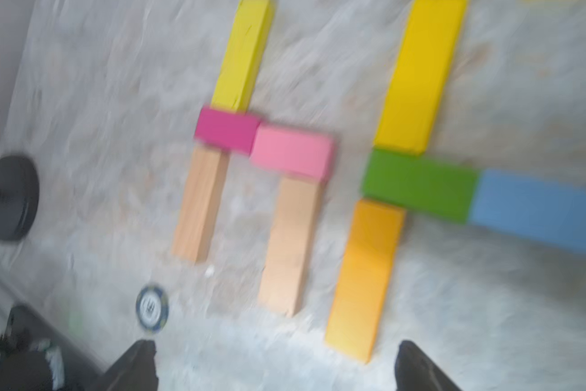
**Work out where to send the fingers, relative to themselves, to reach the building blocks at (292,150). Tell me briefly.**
1 cm right, 1 cm up and 15 cm forward, relative to the hand.

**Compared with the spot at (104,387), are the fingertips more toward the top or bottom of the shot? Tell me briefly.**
The fingertips are nearer the top of the shot than the spot at (104,387).

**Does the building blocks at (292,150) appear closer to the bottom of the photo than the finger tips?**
No.

